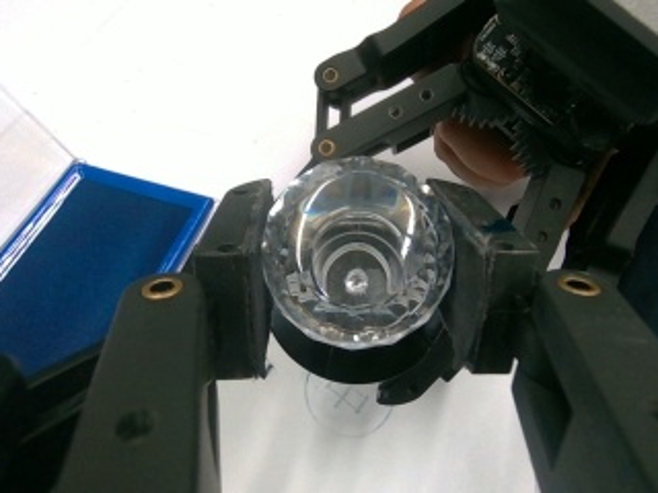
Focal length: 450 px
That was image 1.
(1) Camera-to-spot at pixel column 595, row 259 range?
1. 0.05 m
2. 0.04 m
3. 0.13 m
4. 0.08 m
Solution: 3
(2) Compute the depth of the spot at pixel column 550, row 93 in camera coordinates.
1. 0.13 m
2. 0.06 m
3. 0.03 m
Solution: 1
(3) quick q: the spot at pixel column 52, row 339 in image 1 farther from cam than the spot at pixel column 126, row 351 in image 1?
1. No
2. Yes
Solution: 2
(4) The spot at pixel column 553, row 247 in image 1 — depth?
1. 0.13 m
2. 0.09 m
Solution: 1
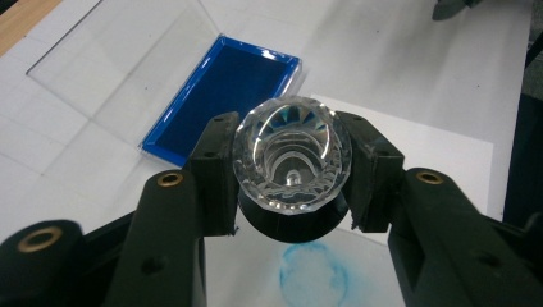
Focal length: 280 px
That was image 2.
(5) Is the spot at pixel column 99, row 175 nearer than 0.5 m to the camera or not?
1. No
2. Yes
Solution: 2
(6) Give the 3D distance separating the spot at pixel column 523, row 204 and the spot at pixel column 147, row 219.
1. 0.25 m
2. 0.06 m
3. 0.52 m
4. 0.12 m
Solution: 1
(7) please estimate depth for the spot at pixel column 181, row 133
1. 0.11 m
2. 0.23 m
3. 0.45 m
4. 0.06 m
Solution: 2
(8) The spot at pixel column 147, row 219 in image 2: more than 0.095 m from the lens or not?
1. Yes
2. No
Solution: 2
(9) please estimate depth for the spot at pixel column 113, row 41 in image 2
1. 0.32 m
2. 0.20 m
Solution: 2
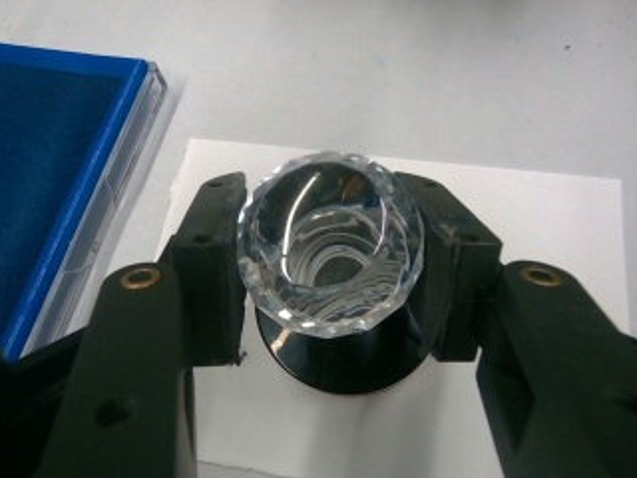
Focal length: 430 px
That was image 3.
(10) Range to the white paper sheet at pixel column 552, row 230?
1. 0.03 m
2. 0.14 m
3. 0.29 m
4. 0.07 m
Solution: 2
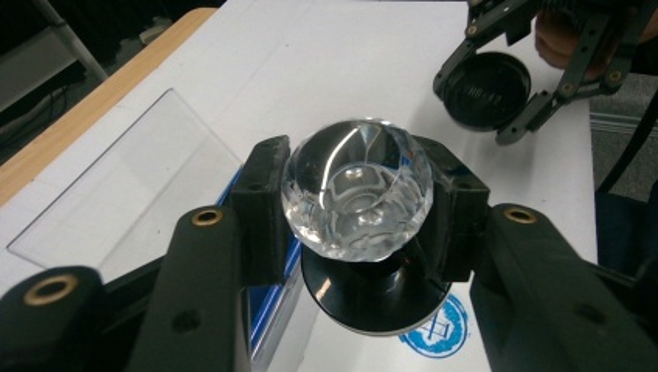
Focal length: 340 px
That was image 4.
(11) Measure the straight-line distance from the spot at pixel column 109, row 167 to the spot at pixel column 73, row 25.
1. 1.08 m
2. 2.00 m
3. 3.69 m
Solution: 2
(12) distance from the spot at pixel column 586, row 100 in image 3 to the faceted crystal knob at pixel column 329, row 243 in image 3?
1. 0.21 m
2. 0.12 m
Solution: 2
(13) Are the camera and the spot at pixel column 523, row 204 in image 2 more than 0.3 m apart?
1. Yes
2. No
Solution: 2
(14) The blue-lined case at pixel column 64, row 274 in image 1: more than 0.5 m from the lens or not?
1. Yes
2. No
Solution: 2
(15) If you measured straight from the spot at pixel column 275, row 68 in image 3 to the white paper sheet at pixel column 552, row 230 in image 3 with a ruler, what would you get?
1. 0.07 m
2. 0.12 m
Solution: 2
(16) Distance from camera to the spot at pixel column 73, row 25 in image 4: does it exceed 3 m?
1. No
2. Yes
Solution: 1
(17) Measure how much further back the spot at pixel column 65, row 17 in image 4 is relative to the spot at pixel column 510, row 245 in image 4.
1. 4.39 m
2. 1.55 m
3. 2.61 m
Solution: 2
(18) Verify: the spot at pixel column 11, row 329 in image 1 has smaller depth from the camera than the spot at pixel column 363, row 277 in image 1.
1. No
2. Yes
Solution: 1
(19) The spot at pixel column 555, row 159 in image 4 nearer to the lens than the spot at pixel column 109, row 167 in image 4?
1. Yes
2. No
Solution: 2
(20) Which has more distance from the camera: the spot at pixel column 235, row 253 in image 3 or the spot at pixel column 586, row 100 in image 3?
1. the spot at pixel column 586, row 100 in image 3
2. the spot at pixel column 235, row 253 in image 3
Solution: 1
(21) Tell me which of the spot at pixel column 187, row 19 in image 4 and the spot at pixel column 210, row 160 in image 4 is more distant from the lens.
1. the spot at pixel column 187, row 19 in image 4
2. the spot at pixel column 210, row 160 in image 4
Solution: 1
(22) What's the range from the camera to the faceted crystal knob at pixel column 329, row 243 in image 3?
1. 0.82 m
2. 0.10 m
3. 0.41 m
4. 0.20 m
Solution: 2
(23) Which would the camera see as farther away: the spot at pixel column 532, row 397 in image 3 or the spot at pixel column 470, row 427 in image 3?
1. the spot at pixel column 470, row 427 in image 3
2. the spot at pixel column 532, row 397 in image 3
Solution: 1
